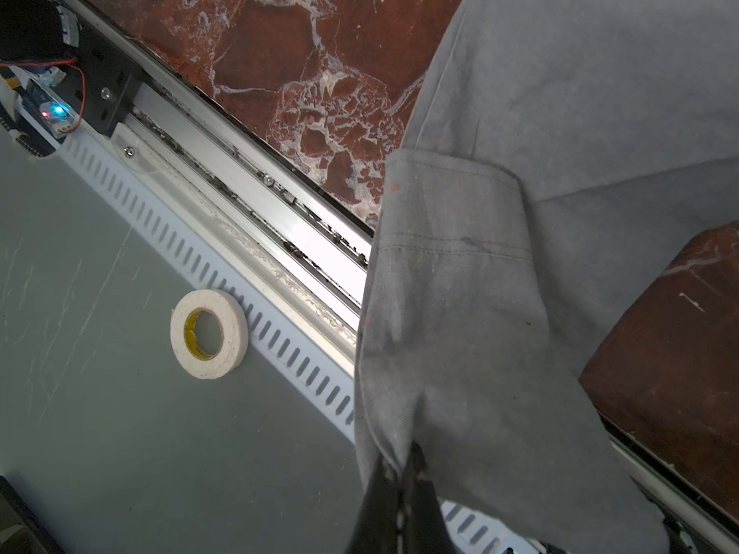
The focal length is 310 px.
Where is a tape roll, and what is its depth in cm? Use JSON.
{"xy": [208, 366], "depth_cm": 26.7}
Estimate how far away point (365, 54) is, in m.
0.235
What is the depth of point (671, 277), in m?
0.193
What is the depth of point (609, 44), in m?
0.186
